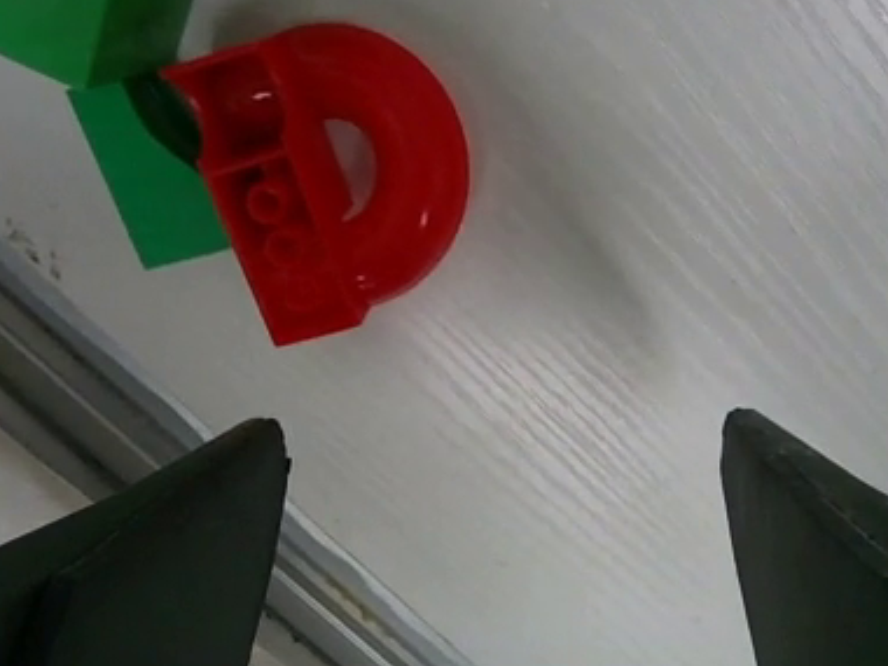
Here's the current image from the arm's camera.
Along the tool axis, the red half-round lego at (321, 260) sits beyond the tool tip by 0.023 m.
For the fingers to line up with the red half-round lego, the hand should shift 0.029 m to the left.
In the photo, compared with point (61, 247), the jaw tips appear lower.
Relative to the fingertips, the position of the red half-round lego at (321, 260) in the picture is higher.
